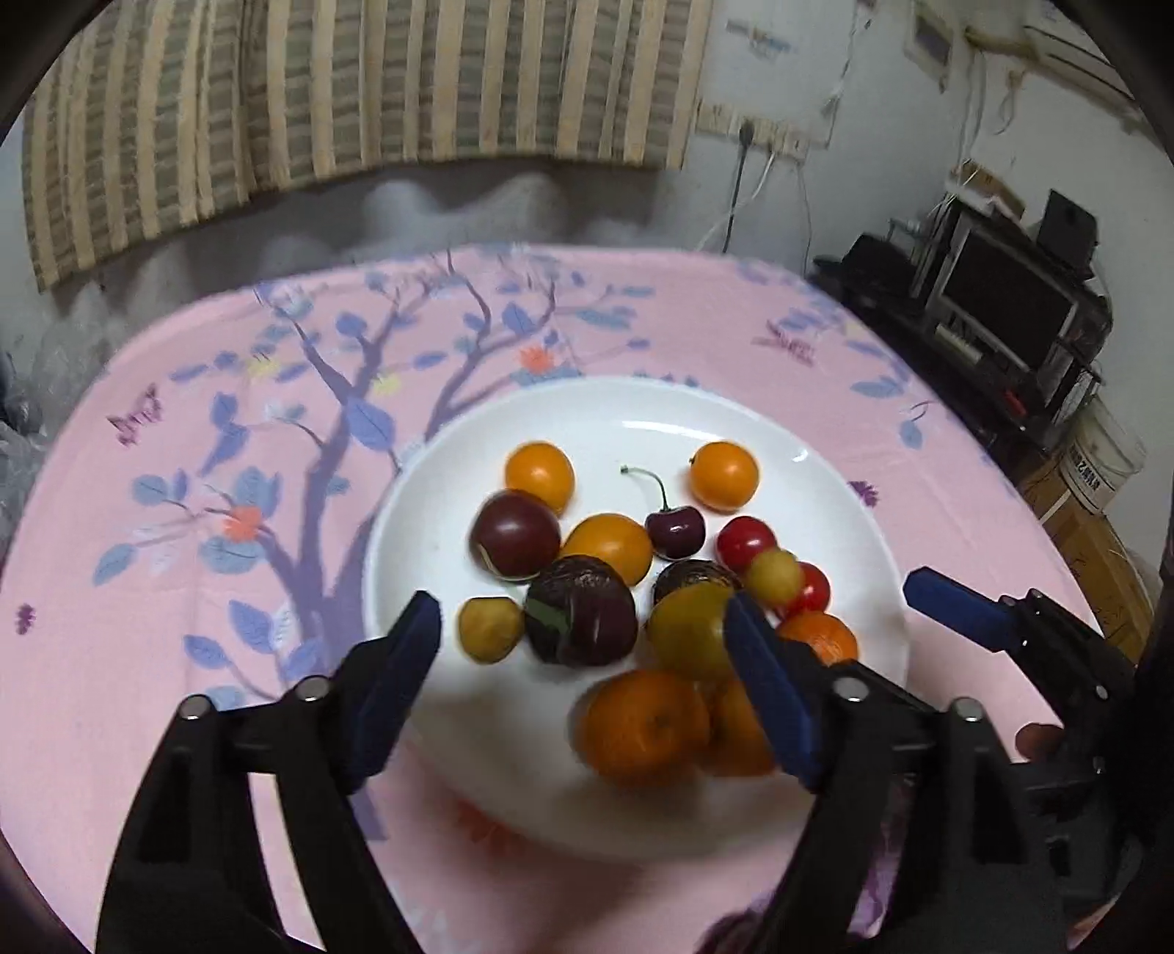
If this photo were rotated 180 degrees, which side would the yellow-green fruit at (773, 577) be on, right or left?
Left.
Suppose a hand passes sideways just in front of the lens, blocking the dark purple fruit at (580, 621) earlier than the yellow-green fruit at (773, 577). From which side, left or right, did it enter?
Left.
